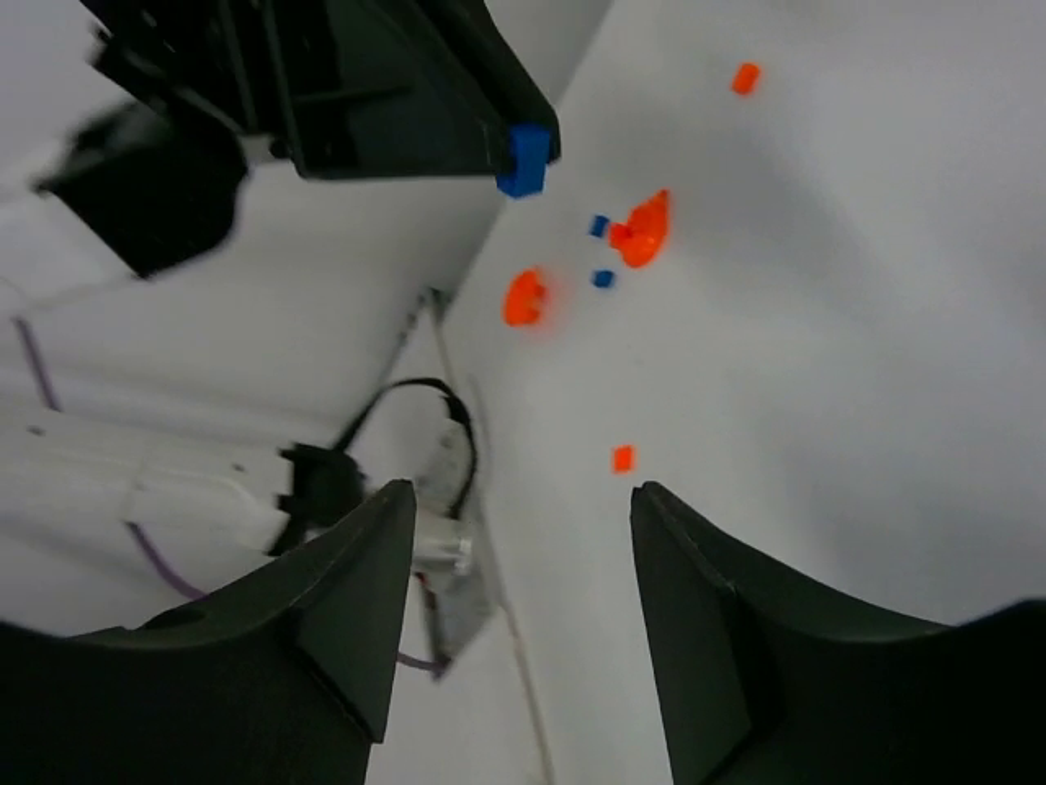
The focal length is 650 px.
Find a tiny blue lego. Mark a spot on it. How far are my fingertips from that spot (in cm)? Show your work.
Where the fingertips would meet: pixel (522, 494), depth: about 14.9 cm
Tiny blue lego: pixel (531, 139), depth: about 15.8 cm
Ahead = object depth - fingertip depth = 15.8 - 14.9 = 0.9 cm
Right of the fingertips: about 0.2 cm
Down from the fingertips: about -8.6 cm
Total distance = sqrt(ahead^2 + right^2 + down^2) = sqrt(0.9^2 + 0.2^2 + (-8.6)^2) = 8.6 cm
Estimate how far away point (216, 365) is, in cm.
81.8
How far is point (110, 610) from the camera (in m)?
1.090
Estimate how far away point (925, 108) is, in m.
0.284
